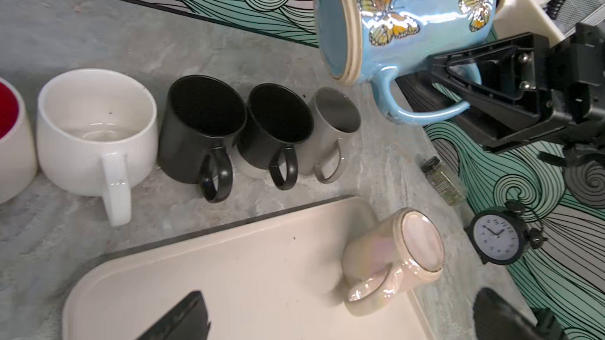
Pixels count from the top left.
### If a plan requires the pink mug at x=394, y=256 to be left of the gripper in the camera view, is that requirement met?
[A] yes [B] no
[B]

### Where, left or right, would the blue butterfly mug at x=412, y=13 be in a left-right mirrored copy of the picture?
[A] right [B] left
[B]

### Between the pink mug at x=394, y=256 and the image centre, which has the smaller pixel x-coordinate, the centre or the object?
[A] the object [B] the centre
[B]

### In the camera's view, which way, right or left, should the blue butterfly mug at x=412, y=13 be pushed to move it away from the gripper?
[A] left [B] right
[B]

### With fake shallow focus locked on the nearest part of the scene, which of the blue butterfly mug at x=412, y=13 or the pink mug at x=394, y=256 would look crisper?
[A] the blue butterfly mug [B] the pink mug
[A]

